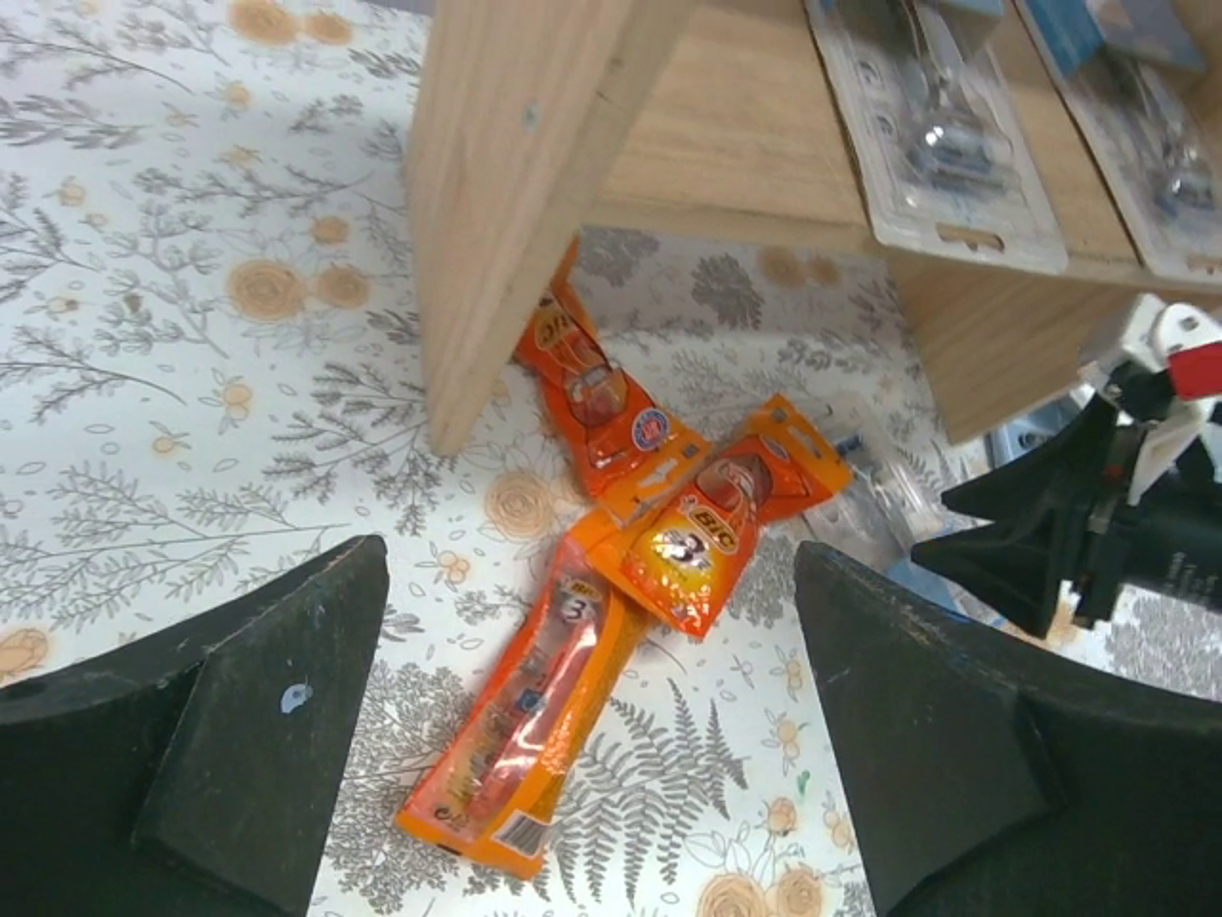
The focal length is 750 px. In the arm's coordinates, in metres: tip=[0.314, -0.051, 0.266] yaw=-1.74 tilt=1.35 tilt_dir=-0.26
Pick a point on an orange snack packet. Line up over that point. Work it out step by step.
Orange snack packet: pixel (617, 430)
Spot straight below the gripper: (402, 712)
Error right in the image ≈ 0.097 m
Error up in the image ≈ 0.152 m
Image right, in the arm's axes = (cos(yaw), sin(yaw)) = (cos(-1.74), sin(-1.74)) = (-0.168, -0.986)
Image up, in the arm's axes = (-sin(yaw), cos(yaw)) = (0.986, -0.168)
Move = error right × image right + error up × image up = 0.097 × (-0.168, -0.986) + 0.152 × (0.986, -0.168) = (0.134, -0.121) m
New position = tip + move = (0.314, -0.051) + (0.134, -0.121) = (0.448, -0.172) m
Length of the move = √(0.134² + (-0.121)²) = 0.181 m
Lined up before moving (within 0.02 m)? 0.181 ≥ 0.02, so no
